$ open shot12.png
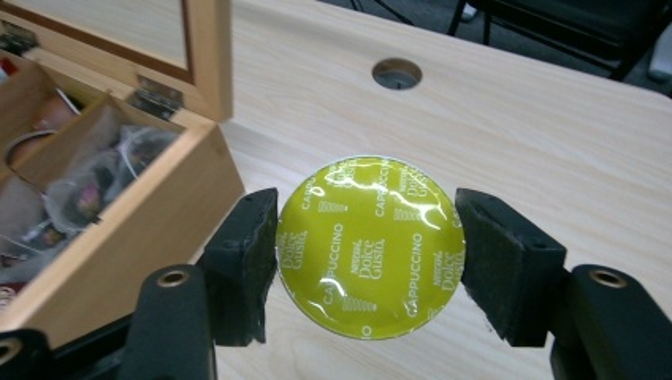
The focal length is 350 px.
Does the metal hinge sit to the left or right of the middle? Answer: Left.
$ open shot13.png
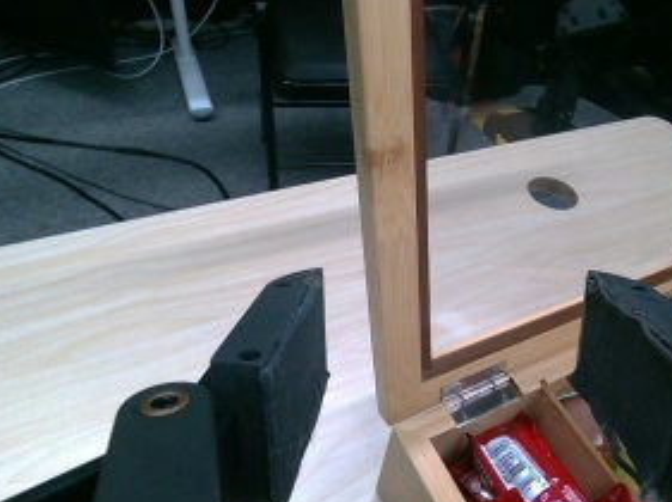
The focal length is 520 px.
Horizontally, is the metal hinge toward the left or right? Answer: Right.
